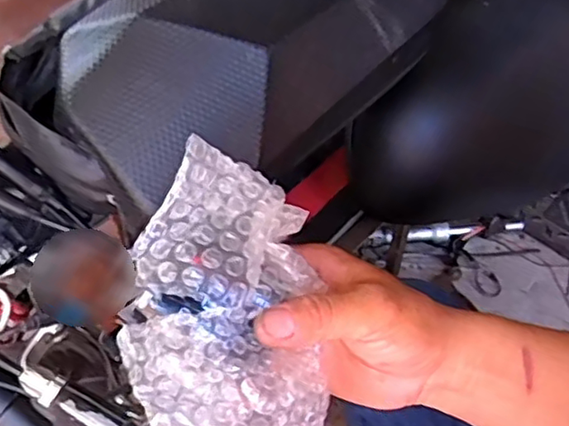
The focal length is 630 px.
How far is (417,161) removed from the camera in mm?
522

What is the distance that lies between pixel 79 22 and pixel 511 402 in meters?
0.329

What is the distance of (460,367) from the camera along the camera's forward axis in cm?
36.1

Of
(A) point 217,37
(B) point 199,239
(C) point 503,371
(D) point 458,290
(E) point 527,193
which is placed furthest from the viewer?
(D) point 458,290

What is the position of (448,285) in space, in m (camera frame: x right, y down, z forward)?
(0.291, 0.128, 1.097)

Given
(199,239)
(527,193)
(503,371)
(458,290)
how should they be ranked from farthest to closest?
(458,290)
(527,193)
(503,371)
(199,239)

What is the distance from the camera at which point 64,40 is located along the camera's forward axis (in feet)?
1.117

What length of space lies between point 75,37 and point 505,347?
0.299 m

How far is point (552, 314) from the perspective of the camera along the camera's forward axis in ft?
3.579

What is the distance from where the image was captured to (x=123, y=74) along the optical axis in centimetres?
32.2

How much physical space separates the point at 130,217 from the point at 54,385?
0.091 m

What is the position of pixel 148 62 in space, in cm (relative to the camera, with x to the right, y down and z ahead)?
(-6.9, -7.7, 32.5)

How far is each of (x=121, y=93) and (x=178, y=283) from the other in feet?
0.341

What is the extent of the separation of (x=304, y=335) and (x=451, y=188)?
28.3cm

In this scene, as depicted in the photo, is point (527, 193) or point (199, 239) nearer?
point (199, 239)

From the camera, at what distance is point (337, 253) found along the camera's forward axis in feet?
1.212

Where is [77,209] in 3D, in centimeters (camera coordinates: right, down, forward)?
(-12.1, -0.2, 37.7)

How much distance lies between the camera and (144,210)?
1.058ft

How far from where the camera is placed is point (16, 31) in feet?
2.940

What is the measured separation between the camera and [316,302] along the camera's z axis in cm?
32.2

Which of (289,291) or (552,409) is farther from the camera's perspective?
(552,409)

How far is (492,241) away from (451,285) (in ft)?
0.501

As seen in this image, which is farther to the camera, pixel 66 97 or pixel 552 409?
pixel 552 409
